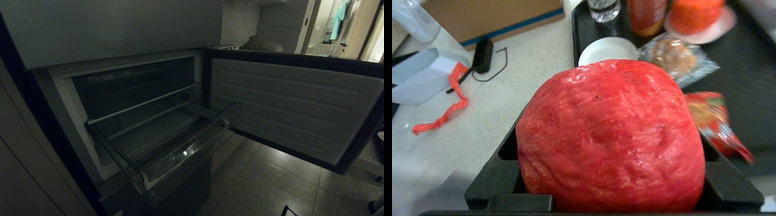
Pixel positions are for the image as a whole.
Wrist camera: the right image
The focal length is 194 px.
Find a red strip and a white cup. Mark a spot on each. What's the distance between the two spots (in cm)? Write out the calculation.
Red strip: pixel (463, 103), depth ≈ 39.6 cm
White cup: pixel (608, 49), depth ≈ 37.0 cm
Gap across the image ≈ 31.1 cm
Depth gap = 39.6 - 37.0 = 2.6 cm
Distance = √(gap across the image² + depth gap²) = √(31.1² + 2.6²) = 31.2 cm
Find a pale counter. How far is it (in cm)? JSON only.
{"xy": [526, 65], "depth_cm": 41.5}
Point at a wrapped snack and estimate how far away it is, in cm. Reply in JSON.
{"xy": [673, 57], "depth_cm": 28.9}
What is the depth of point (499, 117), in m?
0.36
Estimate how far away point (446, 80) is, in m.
0.44
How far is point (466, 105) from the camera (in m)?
0.40
